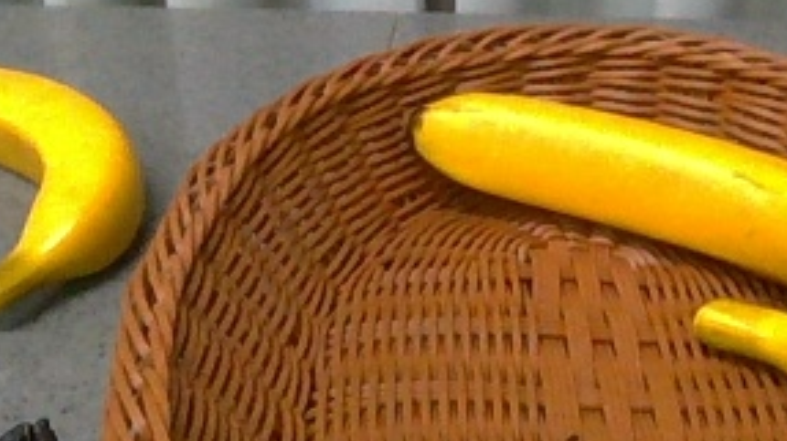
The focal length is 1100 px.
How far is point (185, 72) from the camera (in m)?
0.563
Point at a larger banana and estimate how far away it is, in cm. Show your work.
Location: (722, 198)
Opposite edges: (665, 240), (698, 135)
Size in the image = √((698 − 665)² + (240 − 135)²) = 110 px
Physical size ≈ 3.8 cm
Distance = focal length × physical size ÷ size in the image = 1100 × 3.8 ÷ 110 = 38.0 cm
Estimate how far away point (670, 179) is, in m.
0.370
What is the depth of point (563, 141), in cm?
38.5
